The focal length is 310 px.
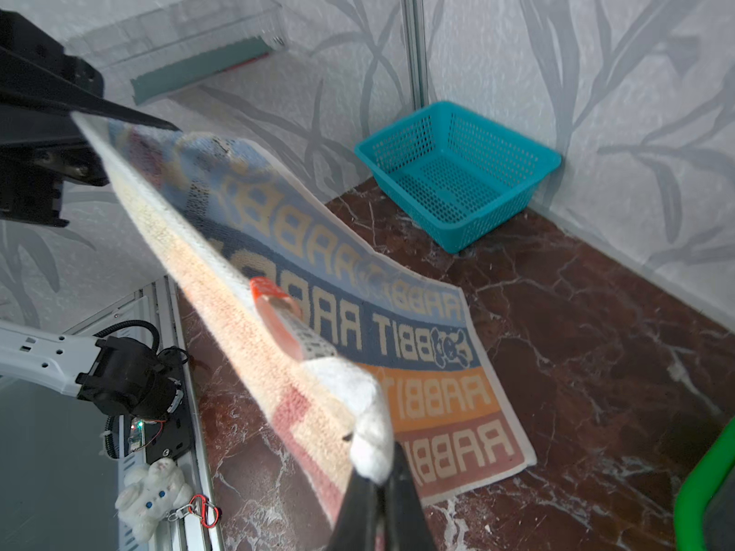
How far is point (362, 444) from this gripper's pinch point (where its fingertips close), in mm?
20

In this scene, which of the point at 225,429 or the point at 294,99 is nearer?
the point at 225,429

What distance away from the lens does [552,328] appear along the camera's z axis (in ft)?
1.54

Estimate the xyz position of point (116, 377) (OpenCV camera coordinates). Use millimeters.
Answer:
(-339, 129, 430)

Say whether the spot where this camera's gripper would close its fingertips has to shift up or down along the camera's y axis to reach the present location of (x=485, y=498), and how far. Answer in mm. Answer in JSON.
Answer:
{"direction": "down", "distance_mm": 199}

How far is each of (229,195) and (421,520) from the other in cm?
18.6

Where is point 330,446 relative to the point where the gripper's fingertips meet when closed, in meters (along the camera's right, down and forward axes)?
(-0.013, -0.002, 0.001)

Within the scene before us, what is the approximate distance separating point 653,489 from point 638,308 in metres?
0.23

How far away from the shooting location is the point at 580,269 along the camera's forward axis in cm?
51.5

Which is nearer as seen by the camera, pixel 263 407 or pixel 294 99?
pixel 263 407

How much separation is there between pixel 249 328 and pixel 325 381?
0.04 m

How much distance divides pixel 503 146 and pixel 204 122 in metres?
0.60

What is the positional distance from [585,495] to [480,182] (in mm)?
551

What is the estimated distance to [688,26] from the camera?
343mm

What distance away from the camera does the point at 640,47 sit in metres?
0.39

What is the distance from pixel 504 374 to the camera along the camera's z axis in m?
0.44

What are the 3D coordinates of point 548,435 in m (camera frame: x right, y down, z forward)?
(0.233, 0.192, 0.389)

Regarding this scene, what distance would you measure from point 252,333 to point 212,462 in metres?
0.47

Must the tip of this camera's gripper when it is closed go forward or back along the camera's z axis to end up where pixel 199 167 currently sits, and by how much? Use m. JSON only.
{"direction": "forward", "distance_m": 0.091}

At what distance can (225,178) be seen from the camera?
0.19 meters

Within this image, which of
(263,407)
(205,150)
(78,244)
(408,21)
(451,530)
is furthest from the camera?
(408,21)

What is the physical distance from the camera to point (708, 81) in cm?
34.9

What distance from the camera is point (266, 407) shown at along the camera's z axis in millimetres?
111

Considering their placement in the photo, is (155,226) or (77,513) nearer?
(155,226)

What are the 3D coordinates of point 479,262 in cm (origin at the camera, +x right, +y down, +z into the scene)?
(20.9, -2.1, 57.0)

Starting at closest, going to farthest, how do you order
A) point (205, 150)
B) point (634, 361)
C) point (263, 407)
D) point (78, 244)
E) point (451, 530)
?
point (263, 407)
point (205, 150)
point (451, 530)
point (634, 361)
point (78, 244)

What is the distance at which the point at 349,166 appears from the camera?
0.83 metres
